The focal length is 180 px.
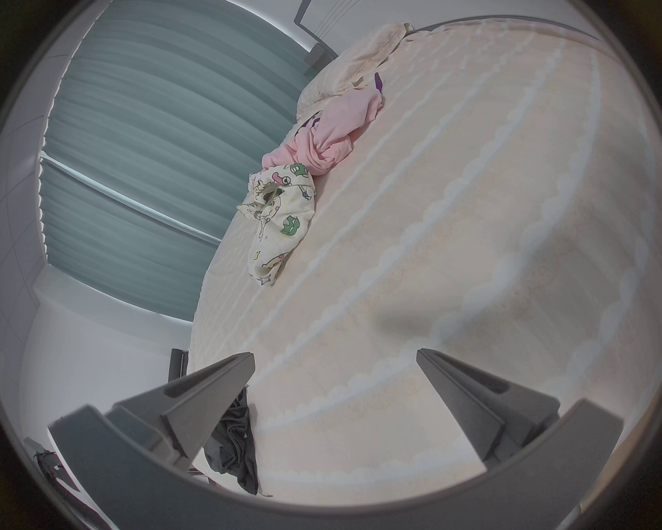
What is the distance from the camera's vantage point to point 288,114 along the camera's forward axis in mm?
1139

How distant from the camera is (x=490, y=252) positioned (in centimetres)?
9.9

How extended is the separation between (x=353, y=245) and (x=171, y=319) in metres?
3.006

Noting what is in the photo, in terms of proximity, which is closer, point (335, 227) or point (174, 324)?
point (335, 227)

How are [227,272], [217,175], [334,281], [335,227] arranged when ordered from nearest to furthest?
[334,281], [335,227], [227,272], [217,175]

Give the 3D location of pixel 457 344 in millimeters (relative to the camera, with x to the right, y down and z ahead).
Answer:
(84, 52, 97)

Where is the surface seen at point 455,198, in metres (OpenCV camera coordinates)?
(0.108, -0.058, 0.129)

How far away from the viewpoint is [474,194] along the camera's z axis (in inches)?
4.61

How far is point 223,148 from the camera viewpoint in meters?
1.131

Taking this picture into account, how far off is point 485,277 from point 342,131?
309 mm

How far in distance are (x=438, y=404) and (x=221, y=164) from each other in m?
1.737

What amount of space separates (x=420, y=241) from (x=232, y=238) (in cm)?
92.0

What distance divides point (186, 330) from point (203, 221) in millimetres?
1717

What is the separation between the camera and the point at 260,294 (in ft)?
1.118

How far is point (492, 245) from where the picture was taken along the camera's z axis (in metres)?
0.099

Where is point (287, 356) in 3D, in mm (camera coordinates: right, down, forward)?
(-56, 120, 217)

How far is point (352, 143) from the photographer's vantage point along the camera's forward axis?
0.295m

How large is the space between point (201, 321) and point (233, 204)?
1079mm

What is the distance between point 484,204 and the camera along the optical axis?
0.359ft

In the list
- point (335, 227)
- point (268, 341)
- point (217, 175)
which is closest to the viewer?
point (335, 227)

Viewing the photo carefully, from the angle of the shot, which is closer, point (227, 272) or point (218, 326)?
point (218, 326)

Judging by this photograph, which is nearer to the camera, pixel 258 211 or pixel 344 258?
pixel 344 258

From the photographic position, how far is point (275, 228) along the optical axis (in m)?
0.307
